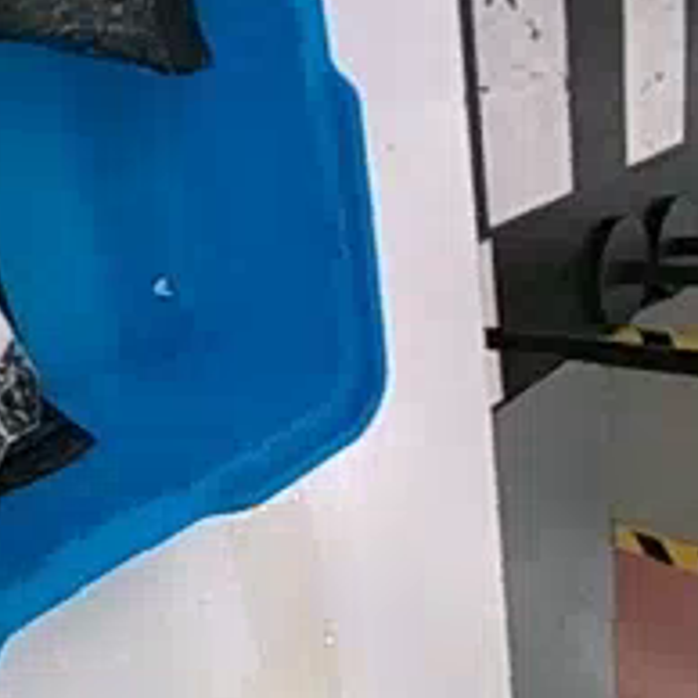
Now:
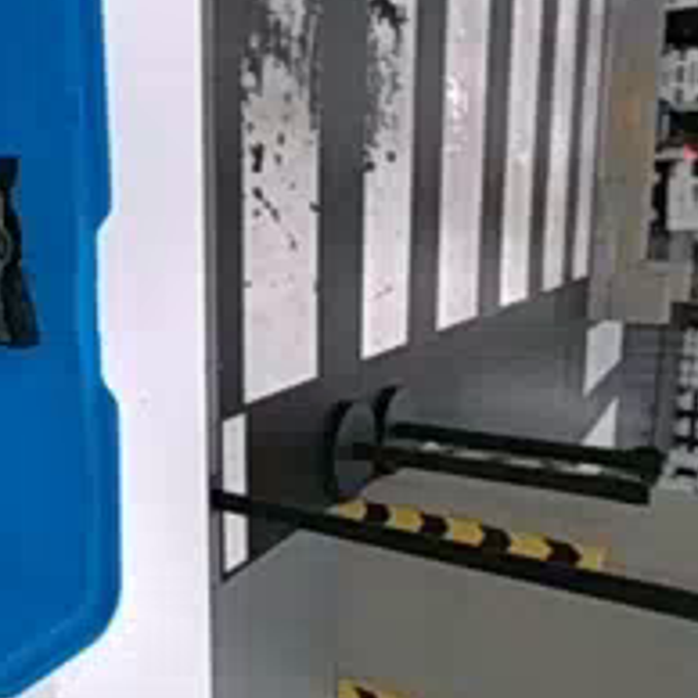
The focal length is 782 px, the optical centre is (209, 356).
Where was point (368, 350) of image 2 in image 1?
[636, 155]
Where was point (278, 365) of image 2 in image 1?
[526, 181]
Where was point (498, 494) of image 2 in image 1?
out of view
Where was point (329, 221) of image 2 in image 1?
[578, 2]
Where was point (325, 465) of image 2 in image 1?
[591, 289]
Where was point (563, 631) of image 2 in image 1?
out of view
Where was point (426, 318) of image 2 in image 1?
out of view
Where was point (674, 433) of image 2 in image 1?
out of view
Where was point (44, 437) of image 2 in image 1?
[257, 163]
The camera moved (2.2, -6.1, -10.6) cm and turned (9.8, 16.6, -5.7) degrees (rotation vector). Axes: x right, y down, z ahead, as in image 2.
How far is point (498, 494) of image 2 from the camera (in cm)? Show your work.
Match in image 1: out of view, so can't triangulate
Depth ≈ 259.4 cm
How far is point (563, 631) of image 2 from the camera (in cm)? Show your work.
Match in image 1: out of view, so can't triangulate
Depth ≈ 220.9 cm
